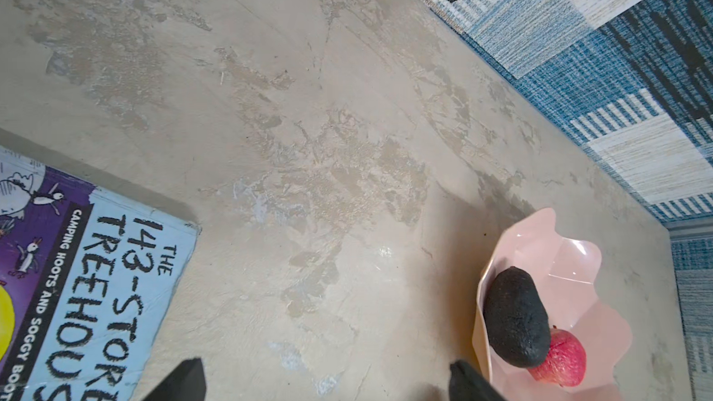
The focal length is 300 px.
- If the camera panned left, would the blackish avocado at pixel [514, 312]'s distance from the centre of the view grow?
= yes
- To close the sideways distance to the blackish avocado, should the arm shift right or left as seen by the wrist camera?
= right
